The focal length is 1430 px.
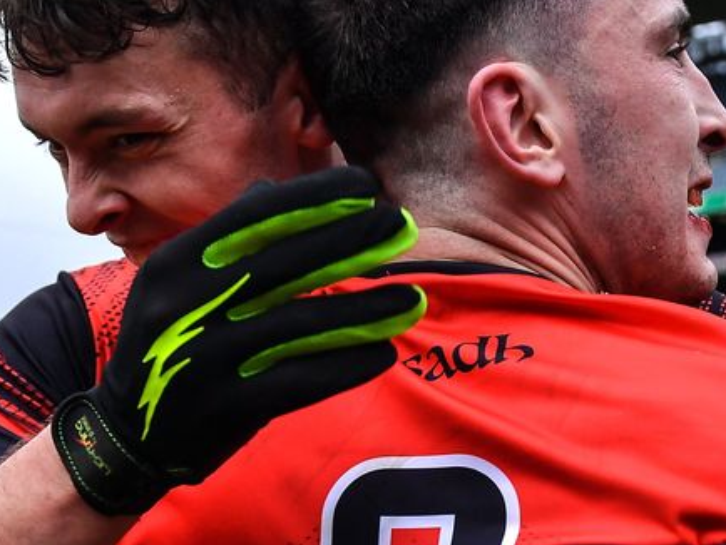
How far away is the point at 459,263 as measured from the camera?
142cm

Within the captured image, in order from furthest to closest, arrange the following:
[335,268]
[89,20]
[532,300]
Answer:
[89,20]
[532,300]
[335,268]

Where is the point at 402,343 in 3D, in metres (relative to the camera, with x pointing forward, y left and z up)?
(1.37, -0.04, -0.07)

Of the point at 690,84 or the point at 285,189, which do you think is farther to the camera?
the point at 690,84

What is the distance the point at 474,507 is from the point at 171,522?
0.31 meters

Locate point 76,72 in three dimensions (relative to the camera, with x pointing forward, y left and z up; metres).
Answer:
(1.63, 0.32, 0.22)

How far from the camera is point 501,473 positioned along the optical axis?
50.6 inches

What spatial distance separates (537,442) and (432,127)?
42 centimetres

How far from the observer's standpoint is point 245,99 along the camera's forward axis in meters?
1.69

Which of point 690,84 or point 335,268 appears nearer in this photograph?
point 335,268

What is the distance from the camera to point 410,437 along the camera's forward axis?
1.30 meters

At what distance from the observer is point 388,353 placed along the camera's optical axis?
1.19m

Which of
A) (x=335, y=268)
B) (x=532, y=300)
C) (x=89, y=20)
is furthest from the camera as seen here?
(x=89, y=20)

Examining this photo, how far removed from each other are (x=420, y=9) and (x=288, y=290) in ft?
1.63

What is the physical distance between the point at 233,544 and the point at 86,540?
18 cm

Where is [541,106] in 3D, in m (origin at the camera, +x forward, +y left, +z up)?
(1.49, -0.18, 0.17)

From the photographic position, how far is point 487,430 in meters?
1.28

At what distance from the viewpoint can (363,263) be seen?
1155 mm

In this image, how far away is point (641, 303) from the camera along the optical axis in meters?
1.36

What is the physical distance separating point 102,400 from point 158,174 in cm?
49

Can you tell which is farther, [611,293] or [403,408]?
[611,293]

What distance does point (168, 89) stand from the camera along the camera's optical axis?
5.40ft

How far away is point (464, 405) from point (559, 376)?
93mm
